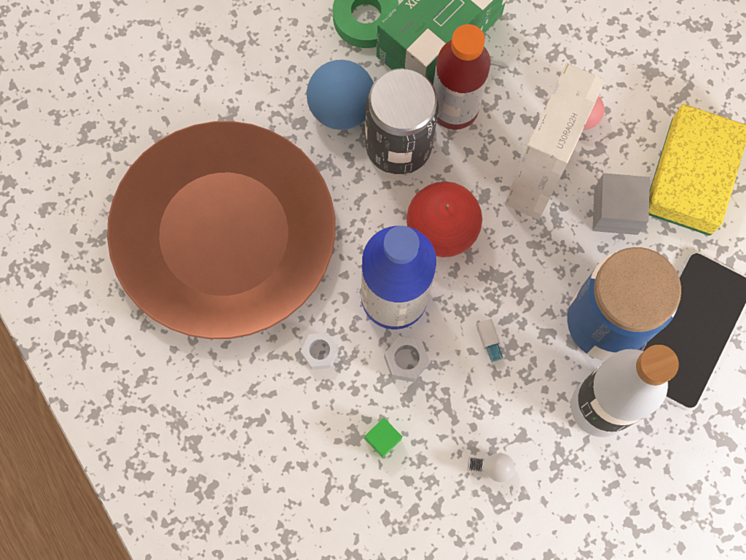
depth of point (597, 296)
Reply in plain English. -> Looking through the camera, point (597, 296) is about 104.9 cm away.
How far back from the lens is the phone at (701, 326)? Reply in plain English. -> The camera sees the phone at (701, 326) at a depth of 117.3 cm.
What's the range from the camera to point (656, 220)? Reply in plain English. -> From where the picture was taken, point (656, 220) is about 120.8 cm away.
